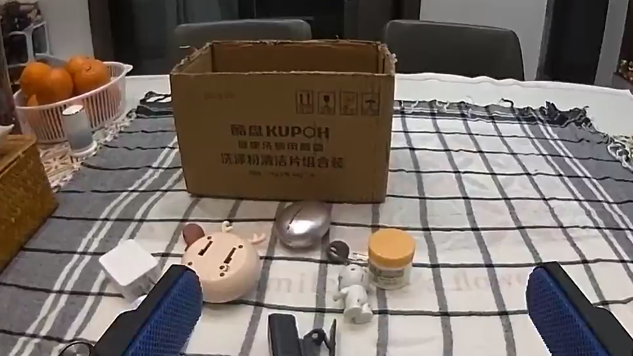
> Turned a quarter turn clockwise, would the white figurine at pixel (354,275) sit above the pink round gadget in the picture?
no
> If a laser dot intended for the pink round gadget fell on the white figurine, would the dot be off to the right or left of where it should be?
right
